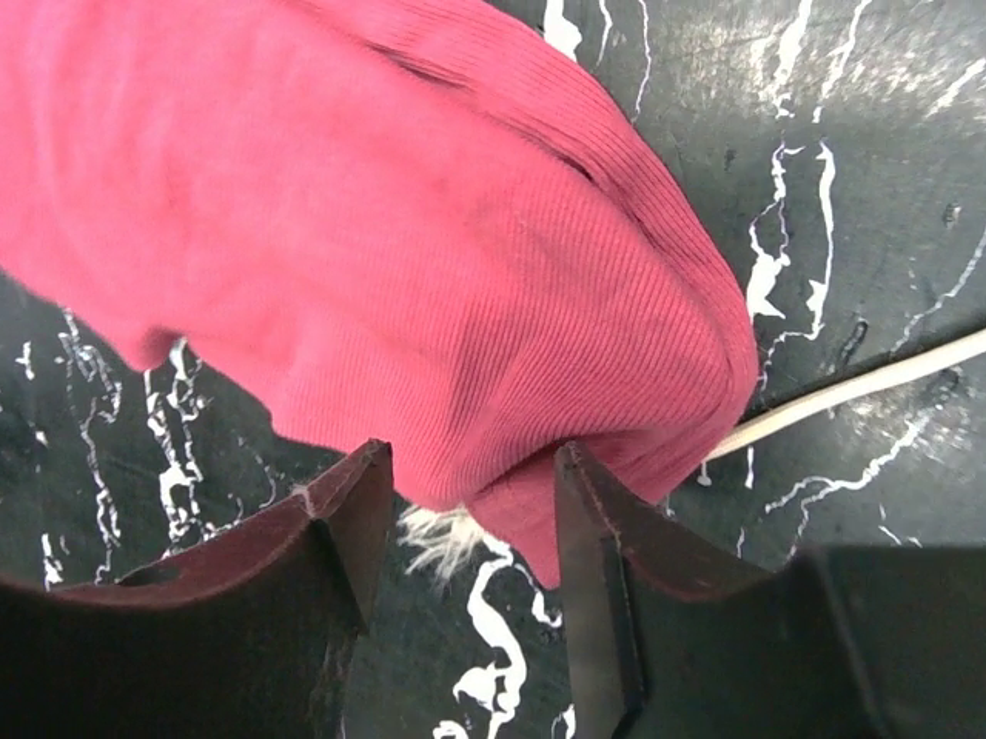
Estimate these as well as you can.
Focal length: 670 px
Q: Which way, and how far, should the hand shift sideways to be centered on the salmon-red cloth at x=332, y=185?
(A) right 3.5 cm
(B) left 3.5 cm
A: (B)
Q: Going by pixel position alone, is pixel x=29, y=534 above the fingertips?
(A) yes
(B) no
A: (B)
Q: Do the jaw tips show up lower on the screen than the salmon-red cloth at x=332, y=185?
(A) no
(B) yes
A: (B)
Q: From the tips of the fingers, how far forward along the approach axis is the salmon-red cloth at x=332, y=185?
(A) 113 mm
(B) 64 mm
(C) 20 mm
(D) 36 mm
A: (B)
